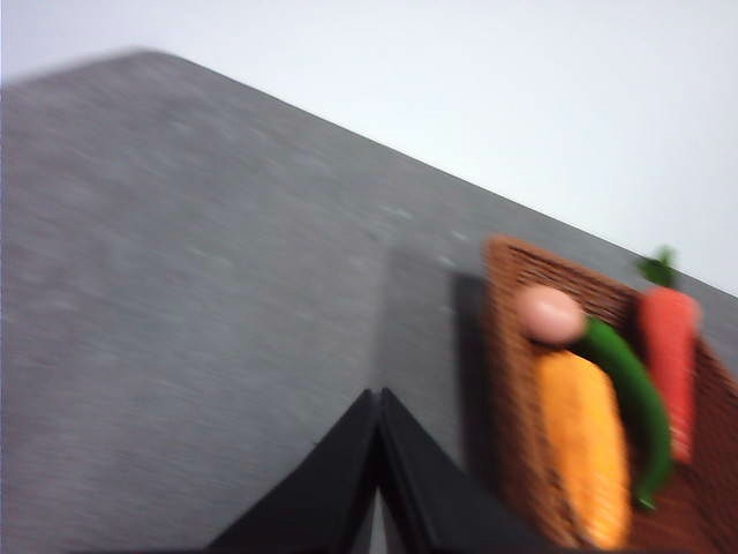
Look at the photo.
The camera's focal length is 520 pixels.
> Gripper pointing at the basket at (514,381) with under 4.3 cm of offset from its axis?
no
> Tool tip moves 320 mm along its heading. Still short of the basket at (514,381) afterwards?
no
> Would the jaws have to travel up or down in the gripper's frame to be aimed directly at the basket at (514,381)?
Move the gripper down.
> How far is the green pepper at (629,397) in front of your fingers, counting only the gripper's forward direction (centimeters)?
About 20.9 cm along the axis.
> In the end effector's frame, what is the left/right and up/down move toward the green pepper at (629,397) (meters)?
Shift 0.174 m right and 0.136 m down.
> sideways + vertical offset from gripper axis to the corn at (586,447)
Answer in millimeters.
The gripper should go 104 mm right and 101 mm down.
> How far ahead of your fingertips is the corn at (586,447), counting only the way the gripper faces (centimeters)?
About 11.3 cm.
